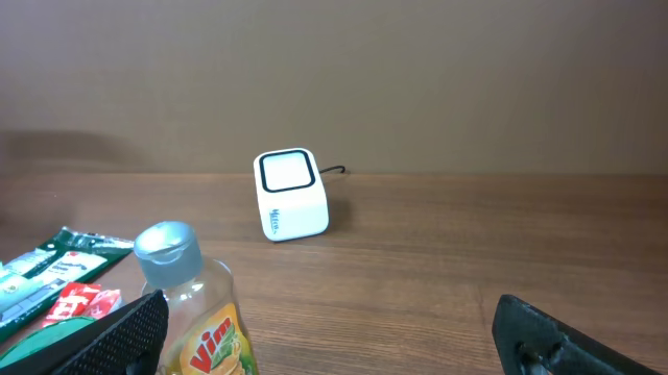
Tell me how wide the white barcode scanner seen at x=288, y=182 is. Tell me briefly.

0.088 m

Which one is closer to the lens, the yellow bottle seen at x=207, y=348 or the white barcode scanner seen at x=288, y=182, in this image? Answer in a sentence.

The yellow bottle is the nearer one.

Not the pixel distance, the real one: how far is the white barcode scanner seen at x=288, y=182 from the yellow bottle seen at x=207, y=348? Tell me briefly.

roughly 0.284 m

